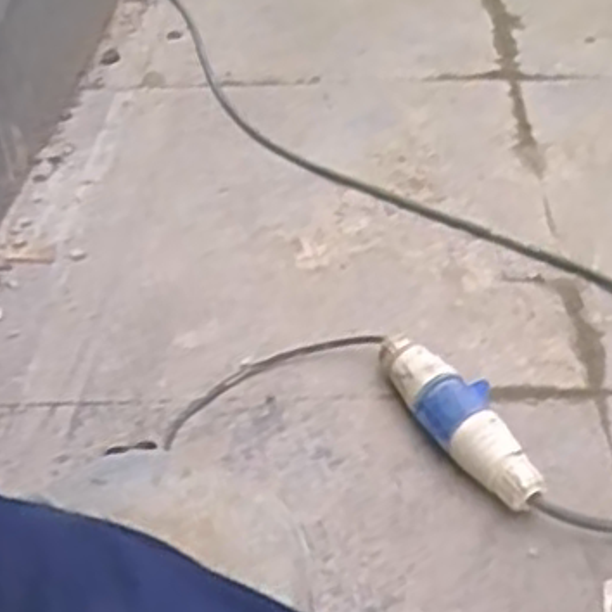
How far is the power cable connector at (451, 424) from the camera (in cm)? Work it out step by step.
Edges: (389, 339), (537, 495)
Real size ≈ 17.9 cm
Apparent size = √((537 - 389)² + (495 - 339)²) = 215 px
Focal length ≈ 1000 px
Distance from the camera = focal length × real size / apparent size = 1000 × 17.9 / 215 = 83.3 cm
